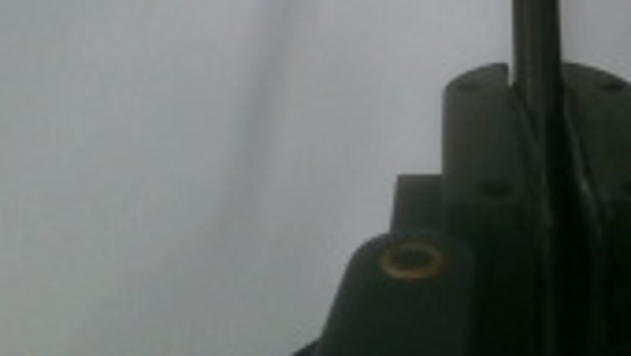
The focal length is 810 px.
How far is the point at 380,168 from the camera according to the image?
15.5 centimetres

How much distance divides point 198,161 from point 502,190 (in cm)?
8.6

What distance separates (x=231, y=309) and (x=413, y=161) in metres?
0.042

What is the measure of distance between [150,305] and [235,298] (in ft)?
0.048

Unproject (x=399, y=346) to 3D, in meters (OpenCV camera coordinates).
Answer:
(0.007, 0.013, 0.064)

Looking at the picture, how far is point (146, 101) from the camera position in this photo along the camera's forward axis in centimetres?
16.0

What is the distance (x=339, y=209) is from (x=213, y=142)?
27 mm

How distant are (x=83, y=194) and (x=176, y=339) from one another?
3.2 centimetres

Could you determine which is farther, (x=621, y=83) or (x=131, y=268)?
(x=131, y=268)

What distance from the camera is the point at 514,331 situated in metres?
0.079

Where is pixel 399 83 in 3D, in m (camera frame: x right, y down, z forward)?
(0.017, -0.019, 0.158)

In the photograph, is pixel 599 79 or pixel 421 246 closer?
pixel 421 246

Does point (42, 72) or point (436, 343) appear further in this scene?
point (42, 72)

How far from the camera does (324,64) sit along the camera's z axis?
0.160 metres

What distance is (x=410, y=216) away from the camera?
0.284 feet

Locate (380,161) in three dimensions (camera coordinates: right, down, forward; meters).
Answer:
(0.013, -0.003, 0.156)

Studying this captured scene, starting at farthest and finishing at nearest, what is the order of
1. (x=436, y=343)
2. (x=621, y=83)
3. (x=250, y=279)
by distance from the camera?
1. (x=250, y=279)
2. (x=621, y=83)
3. (x=436, y=343)

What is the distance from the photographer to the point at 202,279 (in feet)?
0.501

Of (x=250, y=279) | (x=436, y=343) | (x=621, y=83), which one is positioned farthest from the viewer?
(x=250, y=279)

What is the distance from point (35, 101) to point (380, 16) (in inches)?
2.64

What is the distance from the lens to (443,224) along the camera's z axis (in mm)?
81

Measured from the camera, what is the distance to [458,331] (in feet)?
0.211

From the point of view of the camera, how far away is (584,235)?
3.18 inches
